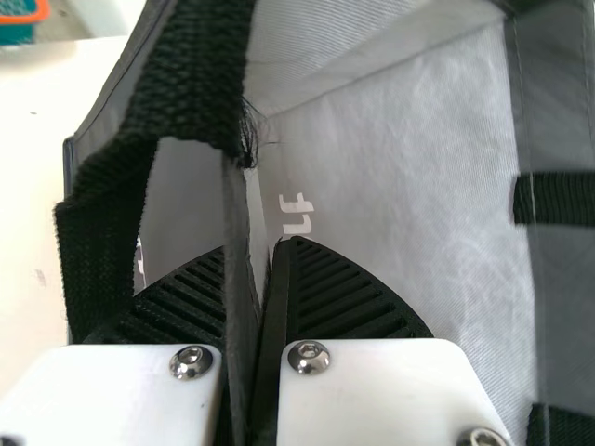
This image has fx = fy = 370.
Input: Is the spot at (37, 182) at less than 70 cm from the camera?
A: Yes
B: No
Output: A
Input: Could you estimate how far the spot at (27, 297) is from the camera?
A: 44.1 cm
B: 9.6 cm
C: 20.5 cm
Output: A
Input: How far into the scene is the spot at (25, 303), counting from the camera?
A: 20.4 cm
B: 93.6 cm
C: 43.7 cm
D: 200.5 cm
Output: C
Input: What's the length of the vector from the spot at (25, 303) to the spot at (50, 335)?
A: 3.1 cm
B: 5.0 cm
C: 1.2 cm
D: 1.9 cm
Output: B
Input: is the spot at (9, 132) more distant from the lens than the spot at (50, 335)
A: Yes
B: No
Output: A
